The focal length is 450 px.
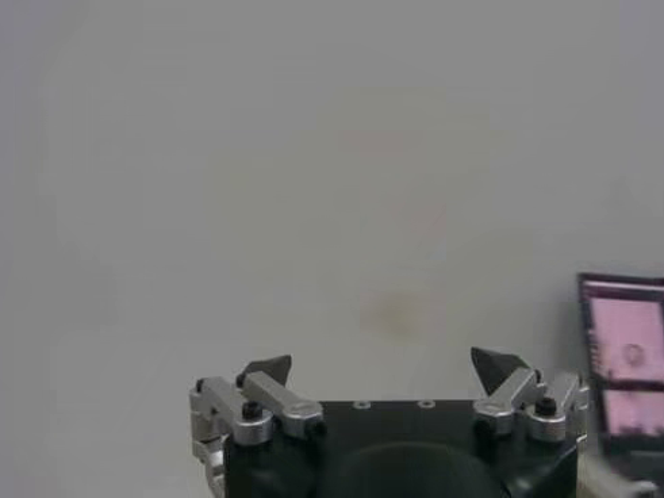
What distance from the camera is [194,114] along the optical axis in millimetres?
686

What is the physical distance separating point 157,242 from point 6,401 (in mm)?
297

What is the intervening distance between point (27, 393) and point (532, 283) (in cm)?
76.0

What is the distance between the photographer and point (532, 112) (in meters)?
0.71

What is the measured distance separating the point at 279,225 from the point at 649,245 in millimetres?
612

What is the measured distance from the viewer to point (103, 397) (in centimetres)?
64.9

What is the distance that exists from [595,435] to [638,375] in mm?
105

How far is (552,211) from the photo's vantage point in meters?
0.70

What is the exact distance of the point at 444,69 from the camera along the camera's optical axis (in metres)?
0.70

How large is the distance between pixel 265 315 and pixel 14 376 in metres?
0.35

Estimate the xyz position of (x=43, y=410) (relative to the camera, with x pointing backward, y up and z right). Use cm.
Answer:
(-64.4, -22.6, -40.2)

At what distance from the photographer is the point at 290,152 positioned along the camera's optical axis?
688mm

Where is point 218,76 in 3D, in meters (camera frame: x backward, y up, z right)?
(-0.691, 0.261, -0.171)

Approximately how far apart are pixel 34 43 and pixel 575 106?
83.9cm

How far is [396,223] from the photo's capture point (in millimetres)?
688

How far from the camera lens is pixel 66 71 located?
2.234ft

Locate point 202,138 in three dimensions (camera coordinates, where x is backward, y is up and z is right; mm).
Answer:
(-684, 165, -193)

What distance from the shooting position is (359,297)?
67.8 centimetres
